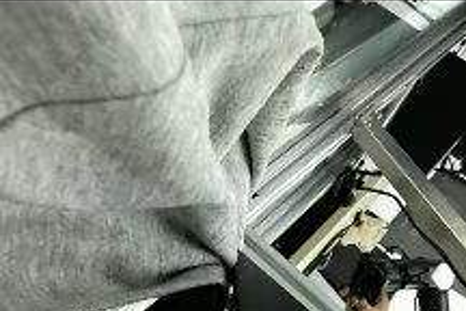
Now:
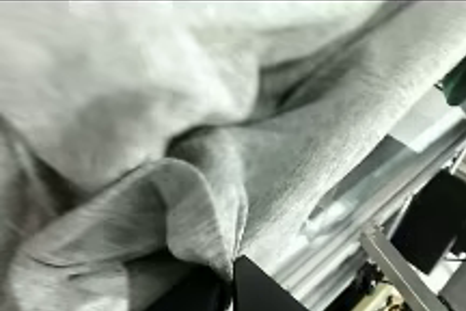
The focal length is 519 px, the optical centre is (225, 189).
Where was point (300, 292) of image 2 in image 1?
[272, 196]
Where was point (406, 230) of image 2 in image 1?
[399, 128]
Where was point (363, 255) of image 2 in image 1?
[345, 157]
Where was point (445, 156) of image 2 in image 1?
[455, 37]
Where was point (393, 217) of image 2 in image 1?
[391, 105]
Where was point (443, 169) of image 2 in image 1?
[451, 52]
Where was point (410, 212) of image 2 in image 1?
[408, 104]
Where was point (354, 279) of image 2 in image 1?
[331, 187]
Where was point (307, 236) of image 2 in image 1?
[289, 111]
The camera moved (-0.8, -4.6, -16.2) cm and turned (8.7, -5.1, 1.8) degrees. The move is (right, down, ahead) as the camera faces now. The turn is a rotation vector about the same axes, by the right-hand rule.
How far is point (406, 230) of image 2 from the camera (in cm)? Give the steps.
Same point in image 1: (399, 128)
Lens distortion: small
Without the rotation = (399, 128) rotated by (-8.7, 5.1, -1.8) degrees = (450, 200)
Parallax in x = 450 - 406 = 44 px
Pixels from centre = 450 - 225 = 225 px
Depth = (focal length * move right - pixels from centre * move ahead) / parallax = (519 * (-0.8) - 225 * (-16.2)) / 44 = (-415.2 - (-3645)) / 44 = 3229.8 / 44 = 73.4 cm
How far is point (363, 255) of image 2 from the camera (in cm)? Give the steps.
Same point in image 1: (345, 157)
Lens distortion: small
Without the rotation = (345, 157) rotated by (-8.7, 5.1, -1.8) degrees = (395, 232)
Parallax in x = 395 - 363 = 32 px
Pixels from centre = 395 - 225 = 170 px
Depth = (focal length * move right - pixels from centre * move ahead) / parallax = (519 * (-0.8) - 170 * (-16.2)) / 32 = (-415.2 - (-2754)) / 32 = 2338.8 / 32 = 73.1 cm
